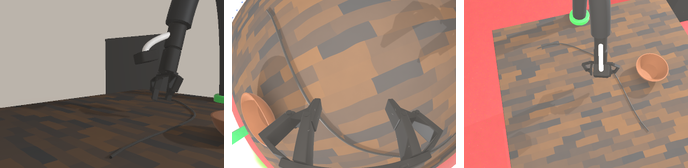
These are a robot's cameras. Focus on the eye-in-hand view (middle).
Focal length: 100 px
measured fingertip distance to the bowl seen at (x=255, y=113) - 0.25 m
